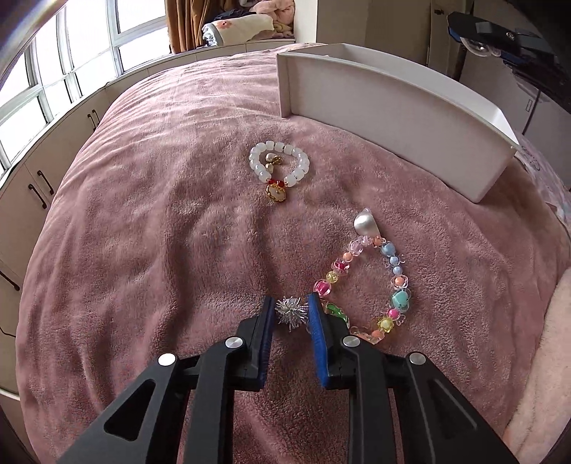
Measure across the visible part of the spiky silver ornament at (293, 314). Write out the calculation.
Real size ≈ 1.8 cm
Endpoints: (288, 298), (297, 327)
Size in the image = √((297 − 288)² + (327 − 298)²) = 30 px
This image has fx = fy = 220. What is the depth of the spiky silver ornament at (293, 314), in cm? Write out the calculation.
Depth = focal length × real size ÷ size in the image = 220 × 1.8 ÷ 30 = 13.2 cm
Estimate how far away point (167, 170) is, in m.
0.187
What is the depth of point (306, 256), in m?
0.147
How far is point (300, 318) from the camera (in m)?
0.121
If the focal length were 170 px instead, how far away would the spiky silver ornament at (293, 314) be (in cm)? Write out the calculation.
Depth = focal length × real size ÷ size in the image = 170 × 1.8 ÷ 30 = 10.2 cm
